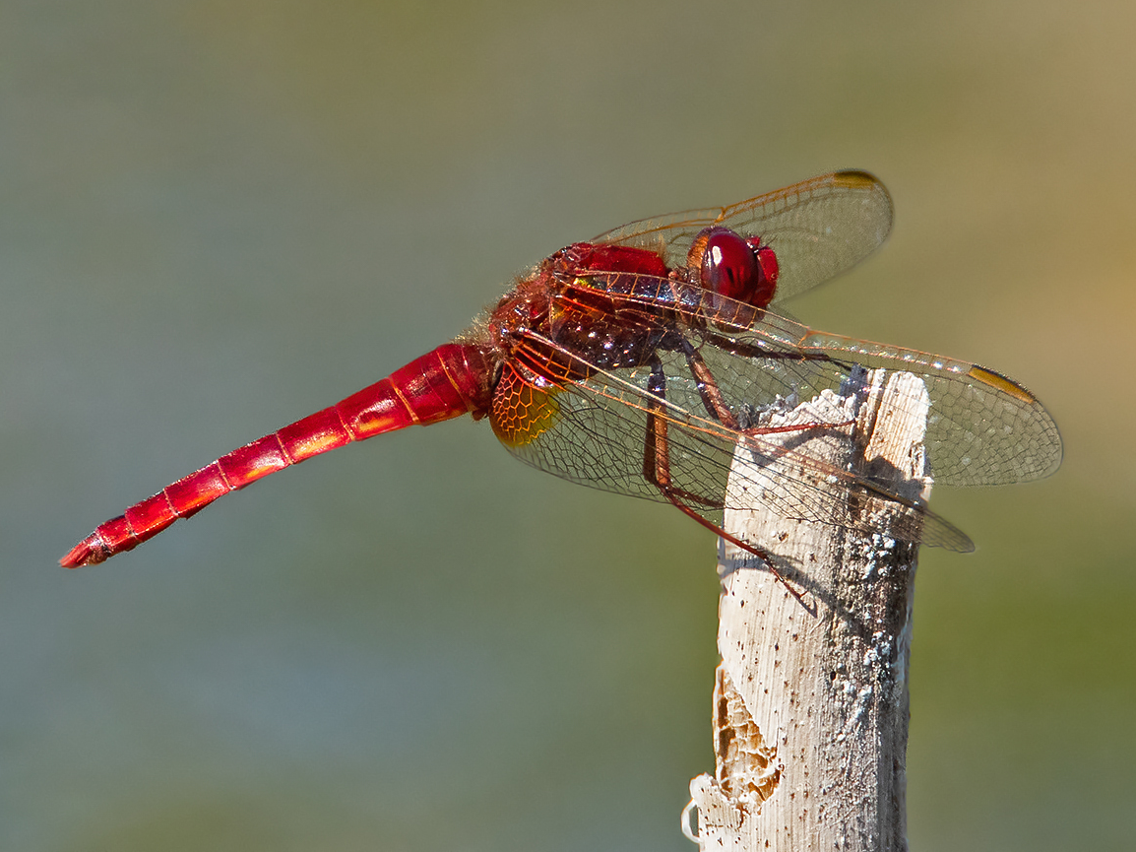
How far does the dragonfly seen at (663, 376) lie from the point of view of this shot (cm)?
6.3 centimetres, roughly.
